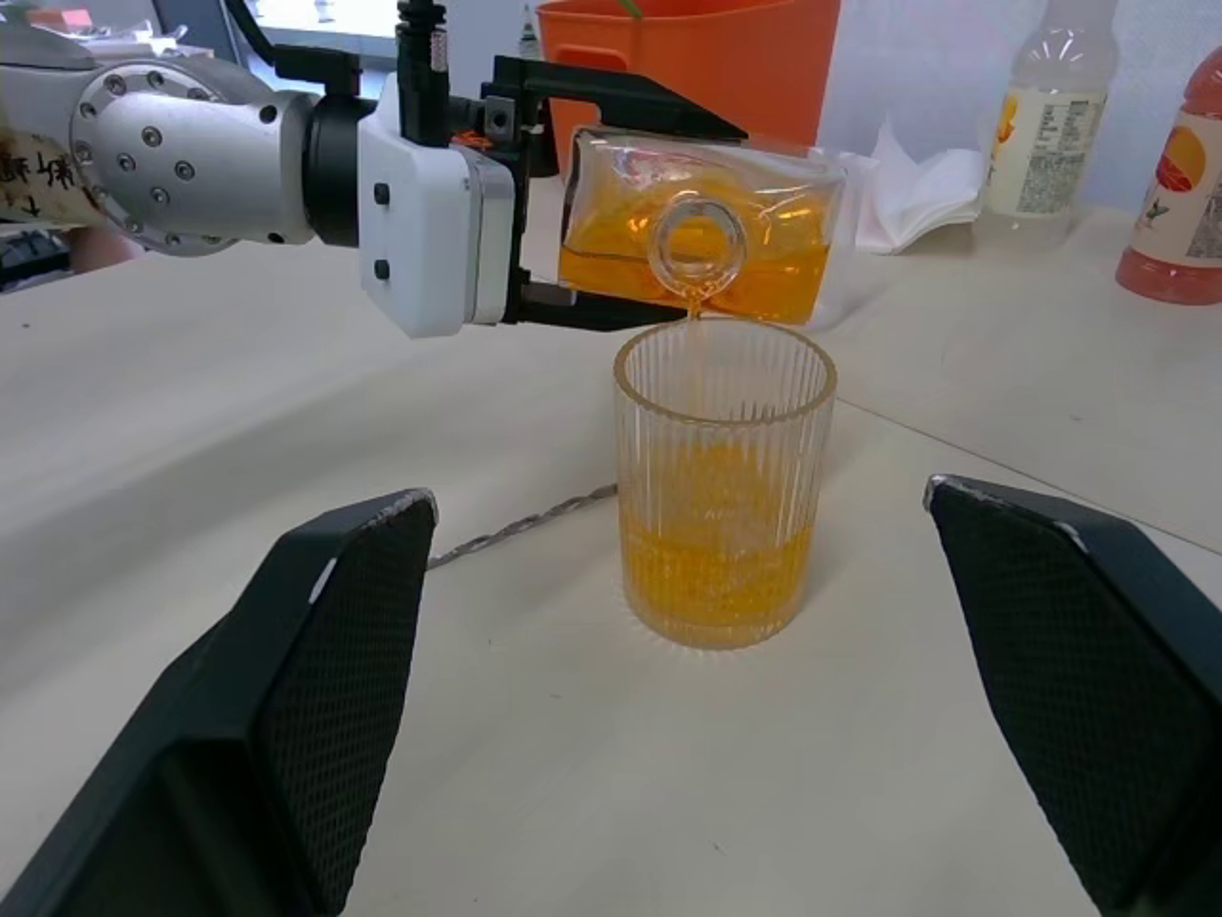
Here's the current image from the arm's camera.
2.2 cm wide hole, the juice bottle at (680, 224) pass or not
no
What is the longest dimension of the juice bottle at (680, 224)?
~8.7 cm
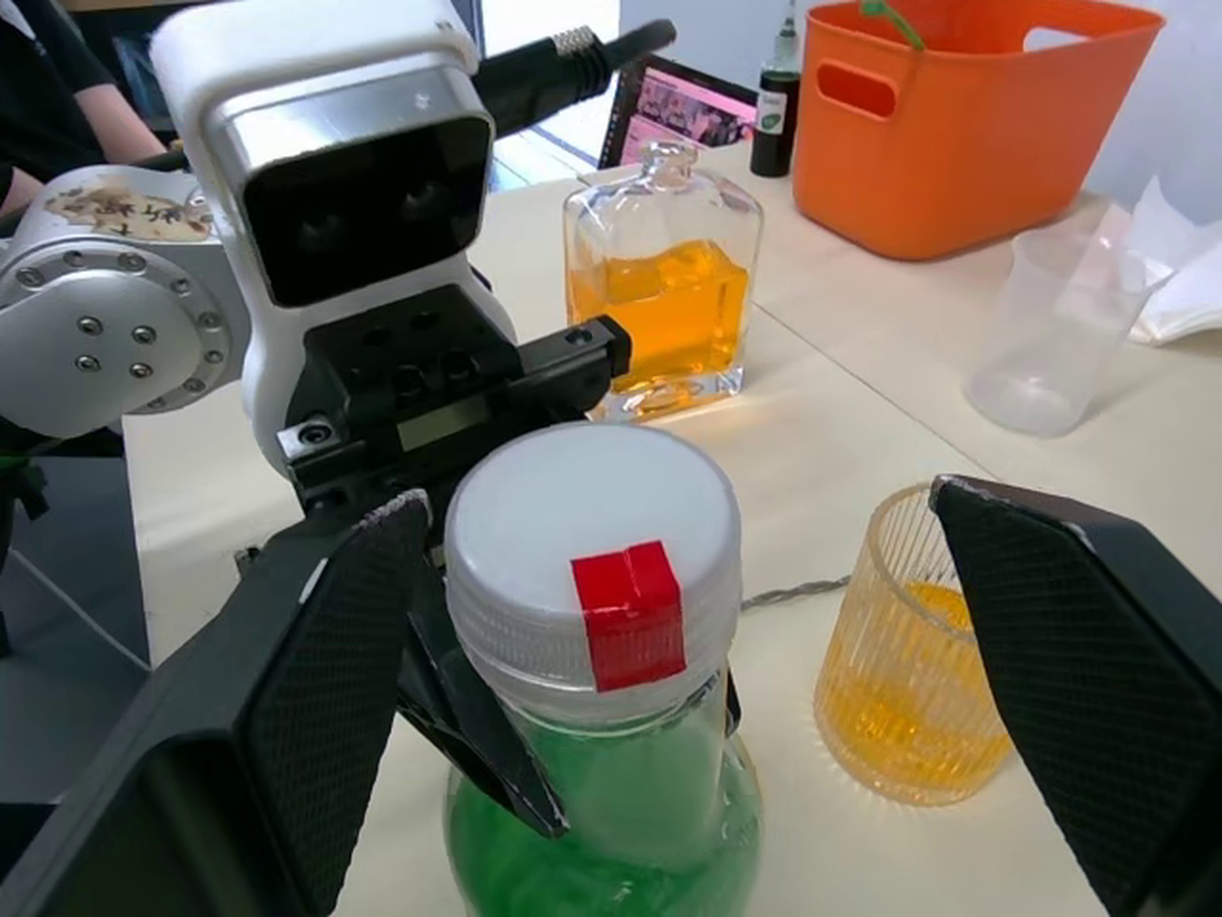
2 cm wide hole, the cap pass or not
no
